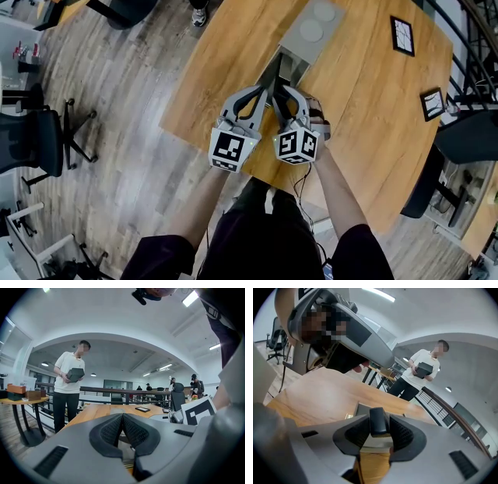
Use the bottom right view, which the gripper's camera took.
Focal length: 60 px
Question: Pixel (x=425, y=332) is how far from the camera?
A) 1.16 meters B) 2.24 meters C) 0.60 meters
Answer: A) 1.16 meters

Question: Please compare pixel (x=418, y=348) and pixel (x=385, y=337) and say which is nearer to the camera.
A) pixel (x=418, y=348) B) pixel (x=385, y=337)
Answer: B) pixel (x=385, y=337)

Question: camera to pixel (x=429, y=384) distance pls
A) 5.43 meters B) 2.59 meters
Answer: A) 5.43 meters

